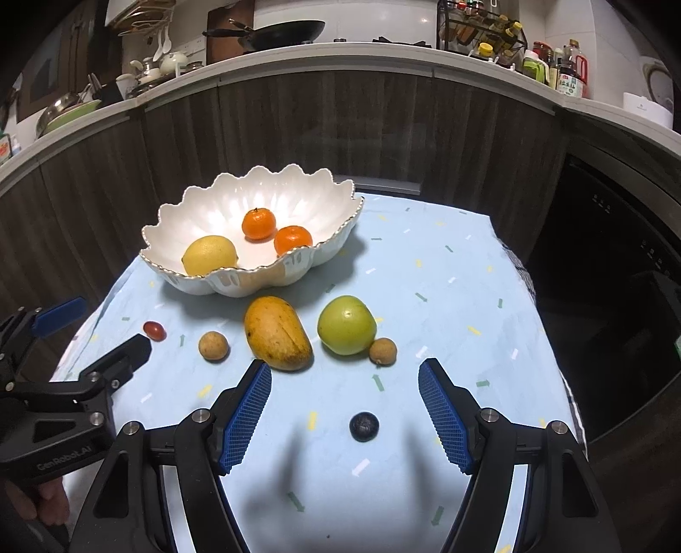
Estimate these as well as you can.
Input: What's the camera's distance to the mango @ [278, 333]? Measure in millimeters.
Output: 201 mm from the camera.
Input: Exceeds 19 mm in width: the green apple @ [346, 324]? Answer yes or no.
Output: Yes
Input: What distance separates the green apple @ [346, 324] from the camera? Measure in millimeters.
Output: The depth is 197 mm.
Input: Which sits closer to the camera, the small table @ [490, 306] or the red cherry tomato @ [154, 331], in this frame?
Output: I'd say the red cherry tomato.
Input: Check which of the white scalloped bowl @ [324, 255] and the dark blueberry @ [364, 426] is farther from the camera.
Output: The white scalloped bowl, I'd say.
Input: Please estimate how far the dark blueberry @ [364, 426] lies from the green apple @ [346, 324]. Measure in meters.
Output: That's roughly 0.077 m.
